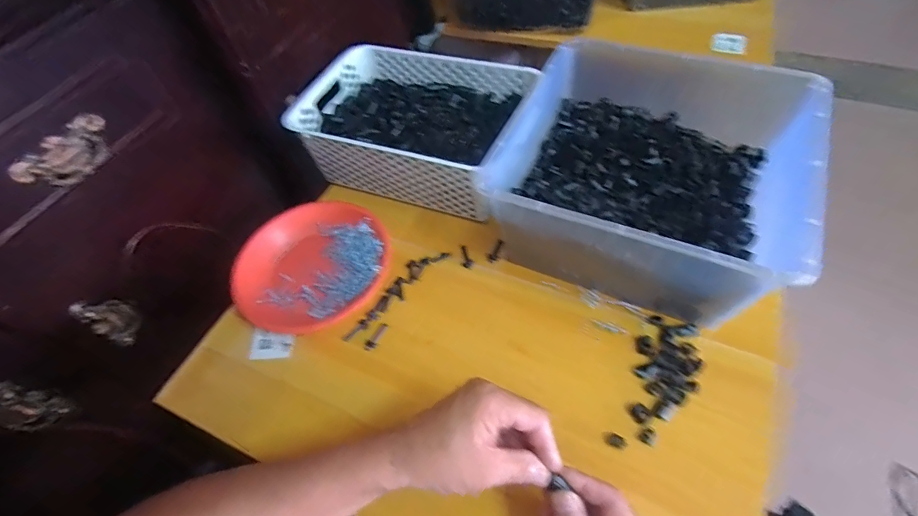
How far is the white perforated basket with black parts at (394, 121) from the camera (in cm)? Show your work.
Endpoints: (281, 121), (540, 73)
Physical span ≈ 38.0 cm
Apparent span = √((540 - 281)² + (121 - 73)²) = 263 px
Focal length ≈ 440 px
Distance from the camera = focal length · physical span / apparent span = 440 · 38.0 / 263 = 63.6 cm
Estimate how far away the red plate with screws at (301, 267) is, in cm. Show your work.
Endpoints: (231, 268), (389, 267)
Physical span ≈ 20.3 cm
Apparent span = √((389 - 231)² + (268 - 267)²) = 158 px
Distance from the camera = focal length · physical span / apparent span = 440 · 20.3 / 158 = 56.5 cm
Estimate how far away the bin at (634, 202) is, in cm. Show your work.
Endpoints: (476, 184), (827, 184)
Physical span ≈ 41.5 cm
Apparent span = 827 - 476 = 351 px
Distance from the camera = focal length · physical span / apparent span = 440 · 41.5 / 351 = 52.0 cm
